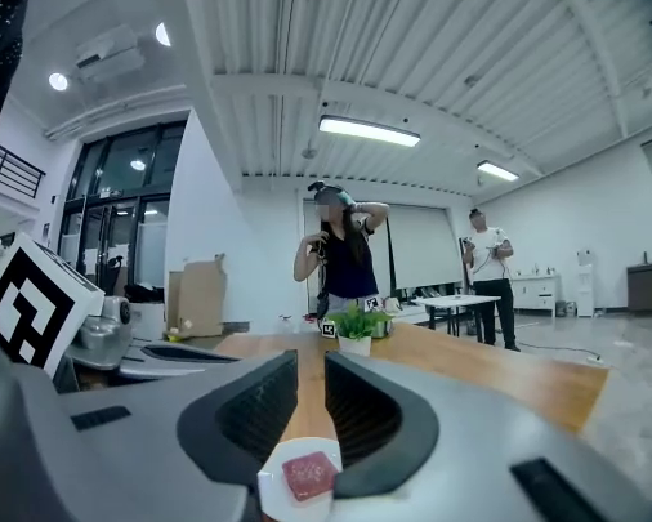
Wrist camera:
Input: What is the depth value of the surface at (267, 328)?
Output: Around 3.04 metres
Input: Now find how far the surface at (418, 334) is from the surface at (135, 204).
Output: Around 4.99 metres
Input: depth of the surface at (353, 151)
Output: Around 2.77 metres
